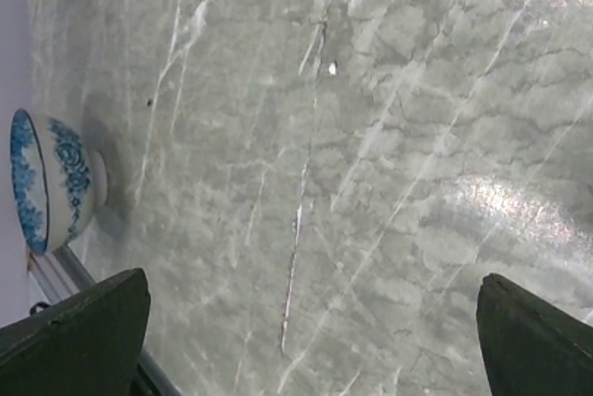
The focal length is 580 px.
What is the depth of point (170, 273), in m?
0.403
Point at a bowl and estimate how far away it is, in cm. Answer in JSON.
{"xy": [59, 179], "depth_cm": 42.4}
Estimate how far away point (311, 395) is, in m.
0.287
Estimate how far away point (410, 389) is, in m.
0.231
